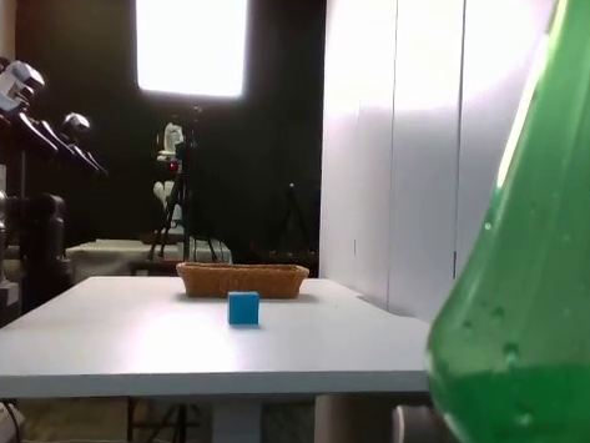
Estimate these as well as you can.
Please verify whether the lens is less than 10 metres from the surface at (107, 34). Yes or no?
yes
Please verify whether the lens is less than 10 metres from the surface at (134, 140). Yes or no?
yes
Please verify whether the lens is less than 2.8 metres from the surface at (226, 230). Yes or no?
no
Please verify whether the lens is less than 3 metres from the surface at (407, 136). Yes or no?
yes
